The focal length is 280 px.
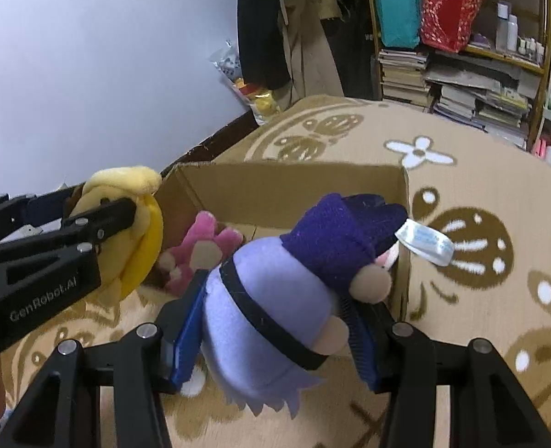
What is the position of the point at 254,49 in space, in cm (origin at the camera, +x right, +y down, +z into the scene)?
(-8.2, -66.1, 93.3)

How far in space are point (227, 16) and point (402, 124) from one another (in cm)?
100.1

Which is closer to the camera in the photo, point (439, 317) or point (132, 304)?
point (439, 317)

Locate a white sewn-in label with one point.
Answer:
[426, 242]

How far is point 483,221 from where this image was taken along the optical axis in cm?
28.1

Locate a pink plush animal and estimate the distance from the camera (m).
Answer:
[197,252], 0.300 m

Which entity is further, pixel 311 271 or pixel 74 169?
pixel 74 169

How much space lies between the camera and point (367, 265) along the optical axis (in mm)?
90

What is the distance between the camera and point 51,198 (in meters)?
0.141

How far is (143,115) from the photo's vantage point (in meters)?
0.994

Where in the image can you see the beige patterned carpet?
(510, 355)

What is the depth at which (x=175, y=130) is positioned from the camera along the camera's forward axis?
44.51 inches

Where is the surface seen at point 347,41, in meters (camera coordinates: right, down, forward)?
(0.299, -0.737, 0.955)

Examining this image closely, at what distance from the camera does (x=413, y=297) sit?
0.846 ft

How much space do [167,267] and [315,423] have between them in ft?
0.696

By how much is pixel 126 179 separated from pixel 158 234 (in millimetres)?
41

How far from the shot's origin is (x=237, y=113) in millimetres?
1313

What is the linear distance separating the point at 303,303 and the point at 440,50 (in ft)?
3.681

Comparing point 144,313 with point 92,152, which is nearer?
point 144,313

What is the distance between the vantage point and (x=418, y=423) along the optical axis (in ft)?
0.148
